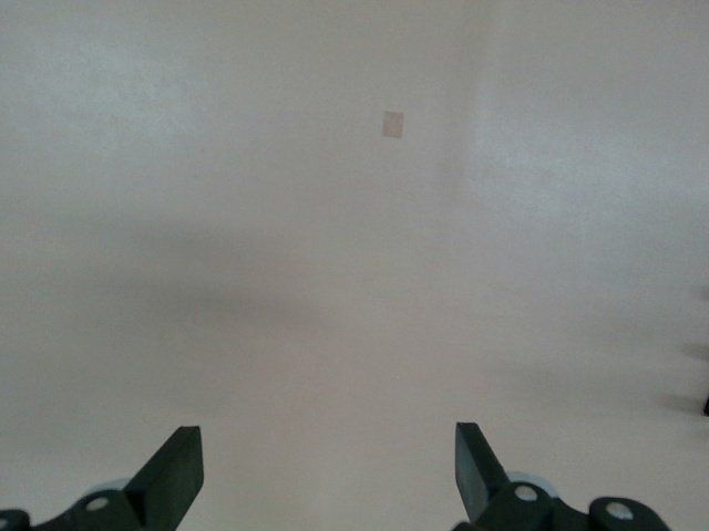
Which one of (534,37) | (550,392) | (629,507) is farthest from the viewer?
(550,392)

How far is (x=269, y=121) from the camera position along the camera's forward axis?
0.520 m

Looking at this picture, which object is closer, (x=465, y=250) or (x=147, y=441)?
(x=465, y=250)

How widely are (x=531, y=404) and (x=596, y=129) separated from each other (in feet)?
1.174

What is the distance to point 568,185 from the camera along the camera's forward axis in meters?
0.524

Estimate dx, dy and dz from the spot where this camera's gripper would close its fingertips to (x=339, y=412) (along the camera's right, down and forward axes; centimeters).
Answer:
(-1.5, 13.0, 41.6)

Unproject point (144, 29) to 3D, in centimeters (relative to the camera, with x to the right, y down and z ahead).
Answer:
(-25.4, -28.8, 50.7)

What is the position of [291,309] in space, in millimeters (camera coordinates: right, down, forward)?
(-86, 51, 559)

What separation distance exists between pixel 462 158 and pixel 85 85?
0.468 m

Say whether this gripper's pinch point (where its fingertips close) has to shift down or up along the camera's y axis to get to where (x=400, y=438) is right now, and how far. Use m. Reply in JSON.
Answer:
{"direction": "down", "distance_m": 0.168}

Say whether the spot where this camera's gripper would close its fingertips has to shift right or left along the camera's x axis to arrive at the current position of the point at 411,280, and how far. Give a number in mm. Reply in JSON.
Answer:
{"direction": "right", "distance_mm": 79}

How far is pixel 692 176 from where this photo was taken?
0.518 meters

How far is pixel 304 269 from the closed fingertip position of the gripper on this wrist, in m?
0.395

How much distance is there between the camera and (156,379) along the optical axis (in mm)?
579

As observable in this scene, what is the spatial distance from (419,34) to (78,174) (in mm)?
454

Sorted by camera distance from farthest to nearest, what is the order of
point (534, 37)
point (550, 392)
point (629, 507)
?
point (550, 392) → point (534, 37) → point (629, 507)

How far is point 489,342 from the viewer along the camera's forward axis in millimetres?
559

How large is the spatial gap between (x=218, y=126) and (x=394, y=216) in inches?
9.54

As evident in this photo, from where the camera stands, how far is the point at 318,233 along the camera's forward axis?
21.32 inches

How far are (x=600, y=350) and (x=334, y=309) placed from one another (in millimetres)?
353

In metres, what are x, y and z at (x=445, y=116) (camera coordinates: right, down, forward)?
(0.106, -0.185, 0.514)

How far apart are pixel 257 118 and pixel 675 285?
564 mm

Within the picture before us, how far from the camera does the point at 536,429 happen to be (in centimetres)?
57.7

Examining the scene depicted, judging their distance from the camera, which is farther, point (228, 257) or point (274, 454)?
point (274, 454)

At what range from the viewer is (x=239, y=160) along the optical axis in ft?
1.736

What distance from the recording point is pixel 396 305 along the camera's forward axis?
0.554 m
